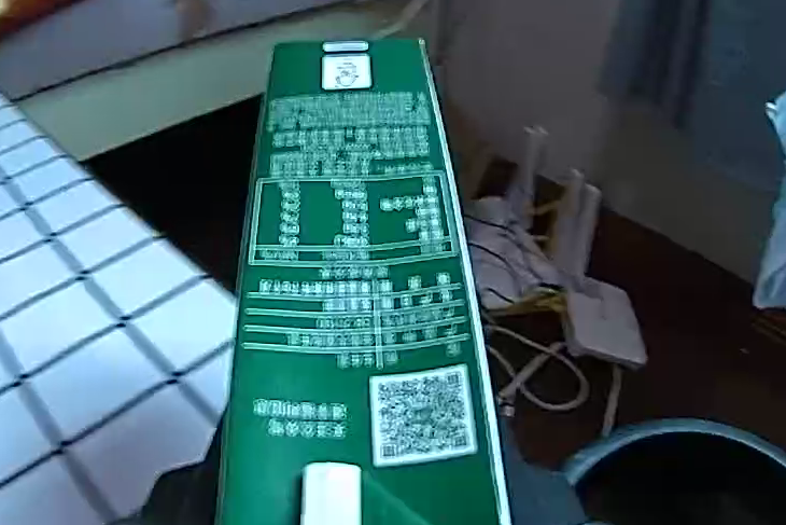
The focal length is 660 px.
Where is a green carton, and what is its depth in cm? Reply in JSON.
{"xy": [363, 509], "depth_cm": 7.9}
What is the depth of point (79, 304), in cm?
24.9
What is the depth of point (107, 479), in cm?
18.4
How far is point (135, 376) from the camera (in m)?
0.219
